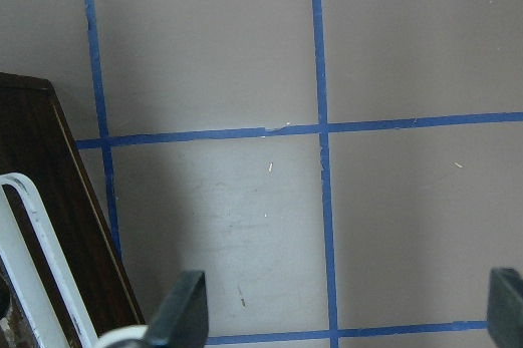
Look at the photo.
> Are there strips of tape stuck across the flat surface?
Yes, there are.
> Compute the distance along the gripper's forward axis from the finger tips to the spot at 54,254.
18.2 cm.
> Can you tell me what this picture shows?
It shows a grey surface marked into a grid with blue tape, with a dark wood-grained object and a curved white piece on the left and dark gripper fingers at the bottom edge.
> How far is the spot at 54,254 displaced sideways from the gripper fingers?
Left by 21.2 cm.
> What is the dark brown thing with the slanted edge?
It looks like a dark, wood-grained panel or piece of furniture, though only part of it is in view.
